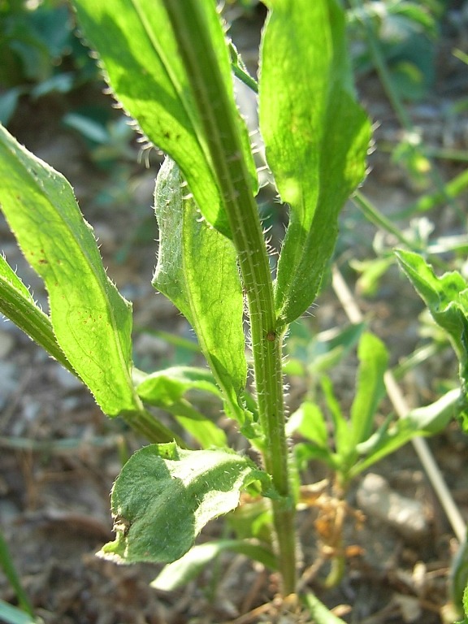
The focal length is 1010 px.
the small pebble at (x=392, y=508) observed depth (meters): 0.292
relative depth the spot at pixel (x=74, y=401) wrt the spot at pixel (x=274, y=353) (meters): 0.146
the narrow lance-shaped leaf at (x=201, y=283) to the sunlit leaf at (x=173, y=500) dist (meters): 0.043
